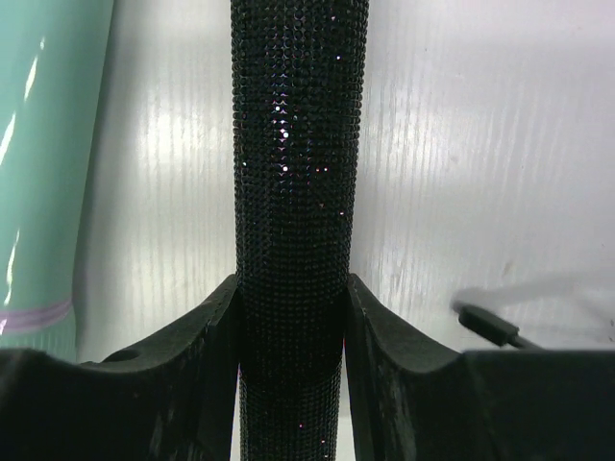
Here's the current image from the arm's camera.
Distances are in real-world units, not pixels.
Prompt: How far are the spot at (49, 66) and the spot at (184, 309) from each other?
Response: 10.6 cm.

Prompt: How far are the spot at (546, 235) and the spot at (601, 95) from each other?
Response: 5.8 cm.

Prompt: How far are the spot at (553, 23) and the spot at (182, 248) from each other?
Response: 16.9 cm.

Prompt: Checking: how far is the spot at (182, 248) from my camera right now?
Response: 16.1 cm.

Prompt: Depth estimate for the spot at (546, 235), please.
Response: 15.9 cm.

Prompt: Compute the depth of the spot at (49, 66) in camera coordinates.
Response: 12.9 cm.

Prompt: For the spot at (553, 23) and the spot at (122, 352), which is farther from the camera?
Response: The spot at (553, 23).

